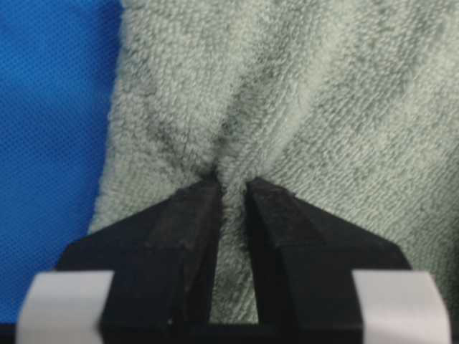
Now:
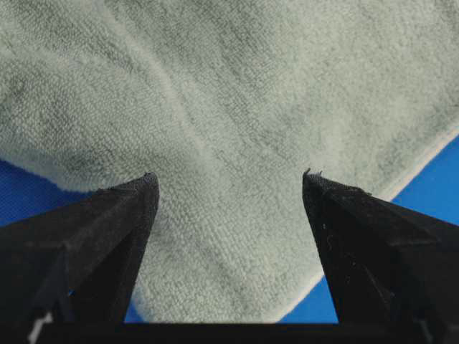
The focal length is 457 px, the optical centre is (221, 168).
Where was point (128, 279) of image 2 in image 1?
on the gripper
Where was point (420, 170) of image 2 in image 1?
out of view
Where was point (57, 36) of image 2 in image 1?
out of view
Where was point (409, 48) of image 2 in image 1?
out of view
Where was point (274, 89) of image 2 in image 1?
out of view
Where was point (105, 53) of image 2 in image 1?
out of view
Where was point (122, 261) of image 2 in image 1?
on the gripper
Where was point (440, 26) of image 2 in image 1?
out of view
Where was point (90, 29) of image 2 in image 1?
out of view
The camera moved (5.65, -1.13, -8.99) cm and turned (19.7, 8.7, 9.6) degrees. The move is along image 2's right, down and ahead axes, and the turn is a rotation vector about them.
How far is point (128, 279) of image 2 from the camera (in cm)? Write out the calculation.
Same point in image 1: it moves with the camera, so can't triangulate
Depth by eye ~ 13.2 cm
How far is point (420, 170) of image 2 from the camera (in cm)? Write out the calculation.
Same point in image 1: out of view, so can't triangulate
Depth by eye ~ 30.7 cm
